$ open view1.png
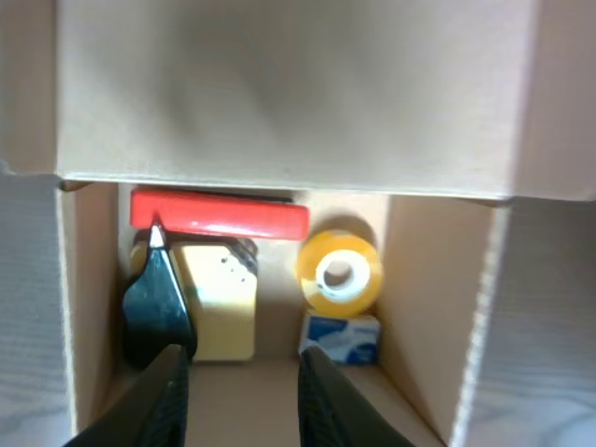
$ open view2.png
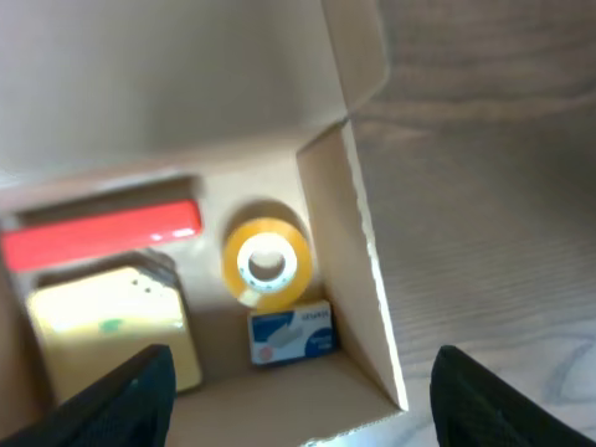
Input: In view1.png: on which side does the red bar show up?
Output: left
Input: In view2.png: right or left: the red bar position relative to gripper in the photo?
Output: left
